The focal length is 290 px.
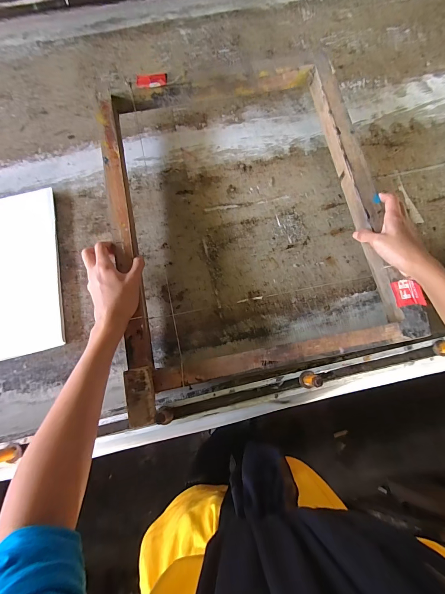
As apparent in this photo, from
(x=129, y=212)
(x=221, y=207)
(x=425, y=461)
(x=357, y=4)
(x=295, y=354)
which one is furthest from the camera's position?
(x=425, y=461)

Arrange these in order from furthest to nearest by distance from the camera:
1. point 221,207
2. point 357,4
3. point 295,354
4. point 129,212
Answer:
point 357,4 → point 221,207 → point 129,212 → point 295,354

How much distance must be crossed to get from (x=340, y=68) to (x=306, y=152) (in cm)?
22.9

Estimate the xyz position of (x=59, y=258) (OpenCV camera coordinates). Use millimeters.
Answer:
(-262, -63, 469)

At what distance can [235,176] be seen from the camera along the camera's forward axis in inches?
20.55

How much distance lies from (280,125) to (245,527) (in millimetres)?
613

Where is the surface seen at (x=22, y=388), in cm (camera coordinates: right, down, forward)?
(-28.6, 13.1, 41.7)

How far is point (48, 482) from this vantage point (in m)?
0.258

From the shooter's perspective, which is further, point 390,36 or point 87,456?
point 390,36

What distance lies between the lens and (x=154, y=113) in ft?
1.855

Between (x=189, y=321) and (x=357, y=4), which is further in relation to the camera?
(x=357, y=4)

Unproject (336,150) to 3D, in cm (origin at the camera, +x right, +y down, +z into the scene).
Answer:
(18.6, -23.8, 47.5)

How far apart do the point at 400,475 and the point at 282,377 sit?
3.914 ft

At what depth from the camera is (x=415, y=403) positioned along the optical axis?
44.53 inches

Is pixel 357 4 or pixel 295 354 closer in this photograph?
pixel 295 354

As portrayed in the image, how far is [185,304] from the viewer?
0.454 metres

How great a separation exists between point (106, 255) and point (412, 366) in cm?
43.9

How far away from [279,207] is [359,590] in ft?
1.525

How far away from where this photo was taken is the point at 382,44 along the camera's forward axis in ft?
2.006

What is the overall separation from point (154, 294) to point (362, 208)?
1.126 ft

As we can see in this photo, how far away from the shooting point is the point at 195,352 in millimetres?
432

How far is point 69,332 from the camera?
438 millimetres

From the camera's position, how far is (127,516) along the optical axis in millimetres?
1124
